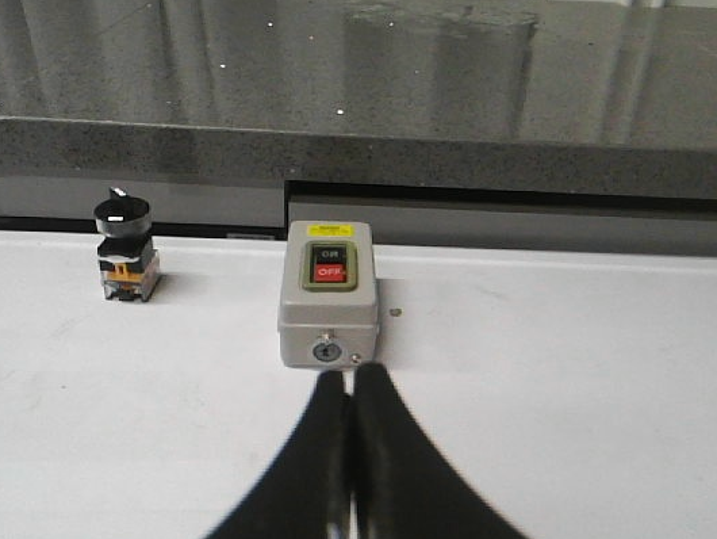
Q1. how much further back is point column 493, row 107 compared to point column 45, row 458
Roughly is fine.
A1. roughly 0.21 meters

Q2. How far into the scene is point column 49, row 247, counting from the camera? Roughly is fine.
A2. roughly 0.51 meters

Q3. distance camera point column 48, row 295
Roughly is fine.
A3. roughly 0.46 meters

